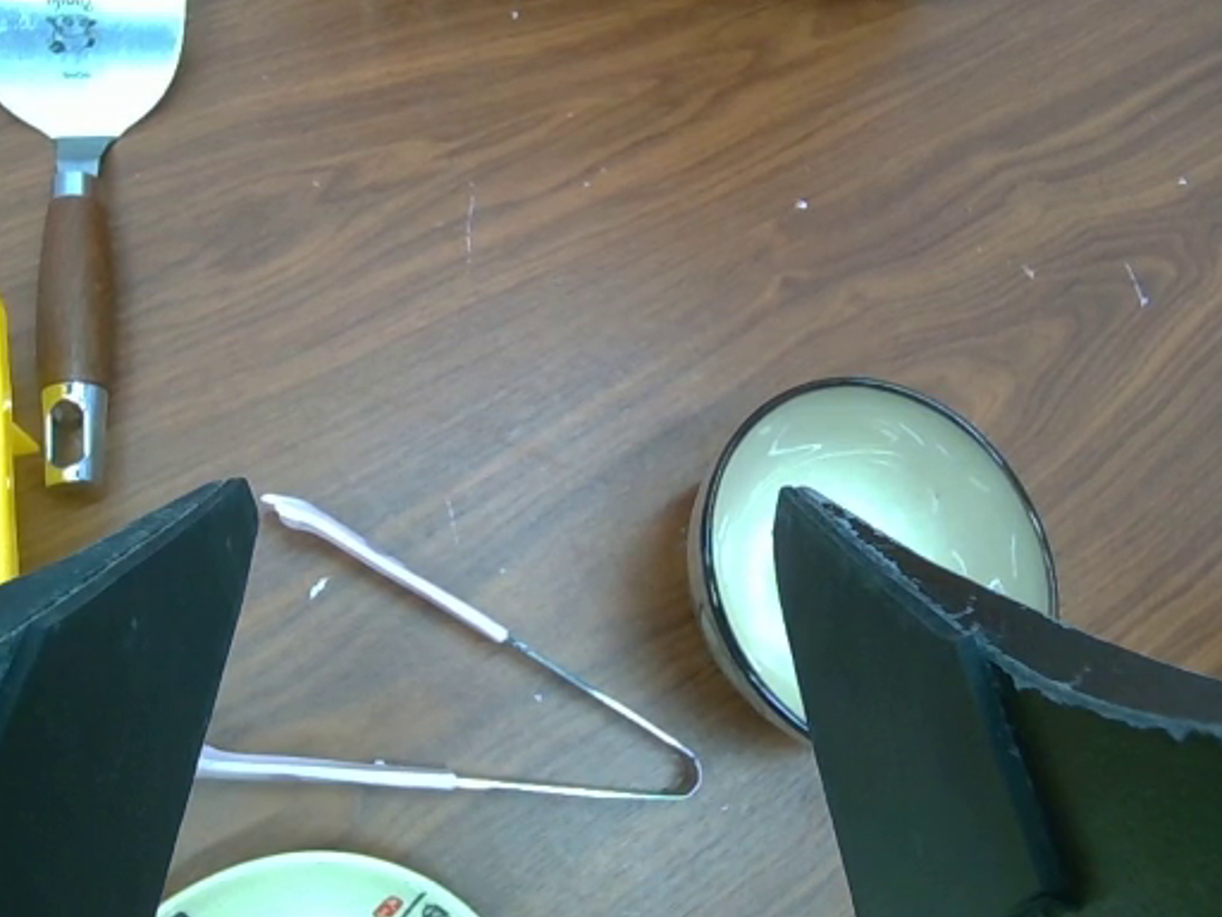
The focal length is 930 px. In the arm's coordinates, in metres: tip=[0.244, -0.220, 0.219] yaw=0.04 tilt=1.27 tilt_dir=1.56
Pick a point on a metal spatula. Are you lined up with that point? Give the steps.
Metal spatula: pixel (72, 29)
Spot straight below the gripper: (431, 653)
Error right in the picture ≈ -0.160 m
Error up in the picture ≈ 0.236 m
Picture right, in the arm's axes = (cos(yaw), sin(yaw)) = (cos(0.04), sin(0.04)) = (0.999, 0.040)
Picture up, in the arm's axes = (-sin(yaw), cos(yaw)) = (-0.040, 0.999)
Move = error right × picture right + error up × picture up = -0.160 × (0.999, 0.040) + 0.236 × (-0.040, 0.999) = (-0.169, 0.229) m
New position = tip + move = (0.244, -0.220) + (-0.169, 0.229) = (0.075, 0.009) m
Length of the move = √((-0.169)² + 0.229²) = 0.285 m
Lined up (within 0.02 m)? 0.285 ≥ 0.02, so no
